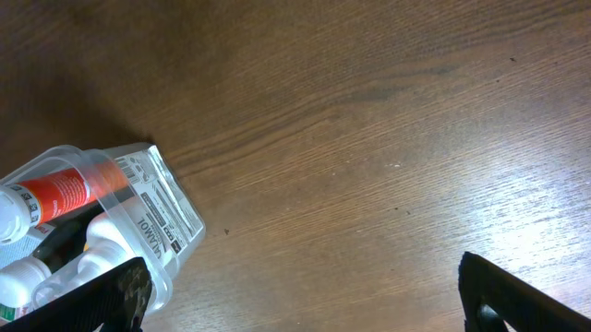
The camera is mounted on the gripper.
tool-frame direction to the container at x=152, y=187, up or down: down
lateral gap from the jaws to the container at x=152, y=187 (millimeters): left: 117
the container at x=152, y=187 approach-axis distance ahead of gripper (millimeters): 144
